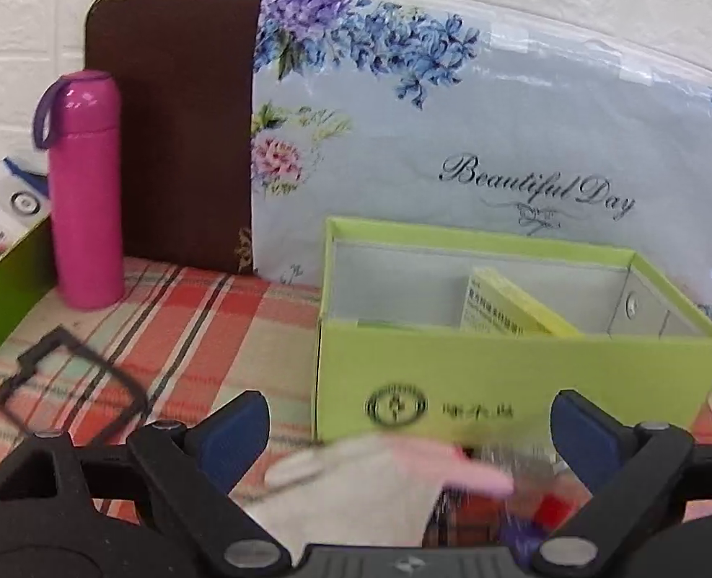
(1) How far into the scene is the spot at pixel column 624, row 236, counting from the camera? Give it in cm. A rough figure will do. Spell it out.
Solution: forty-four centimetres
(2) For my depth test, please say which of the spot at pixel column 46, row 85 and the spot at pixel column 73, row 470 is the farther object.
Solution: the spot at pixel column 46, row 85
(3) Who is nearer to the camera, the spot at pixel column 205, row 326 or the spot at pixel column 492, row 37?
Solution: the spot at pixel column 492, row 37
(4) What distance is the spot at pixel column 312, row 188 from the camera at? Give it in cm. A rough figure will do. Spell it out.
Solution: forty-five centimetres
(5) How far is the spot at pixel column 218, row 112 from where the picture was taken? Give it in cm. A rough figure will do. Spell it out.
Solution: forty-two centimetres
(6) Distance from the spot at pixel column 205, row 326 to the spot at pixel column 624, row 236? Give it in cm. A rough figure will do. Spell it out.
Solution: thirty-seven centimetres
